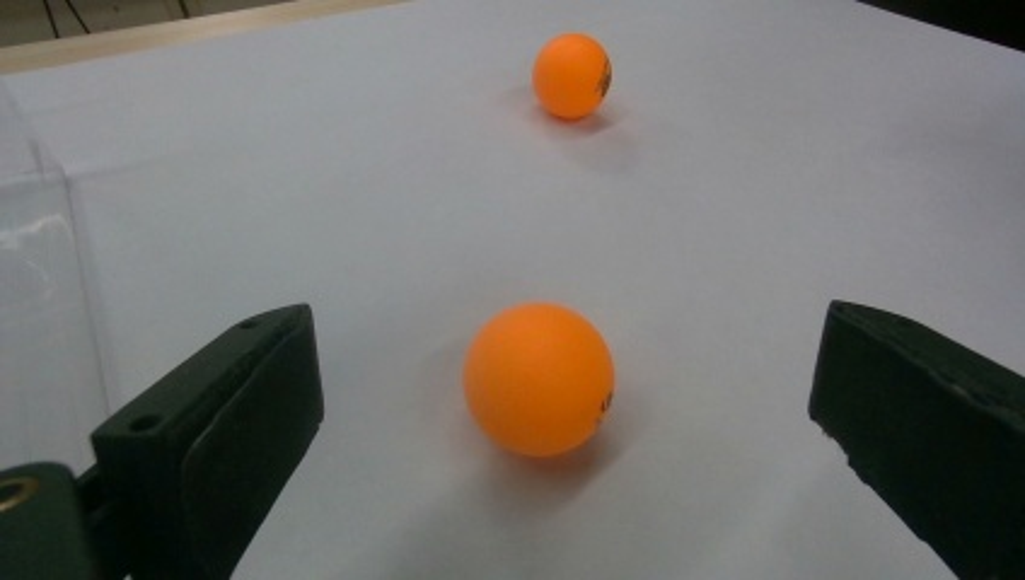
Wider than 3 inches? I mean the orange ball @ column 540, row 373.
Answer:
no
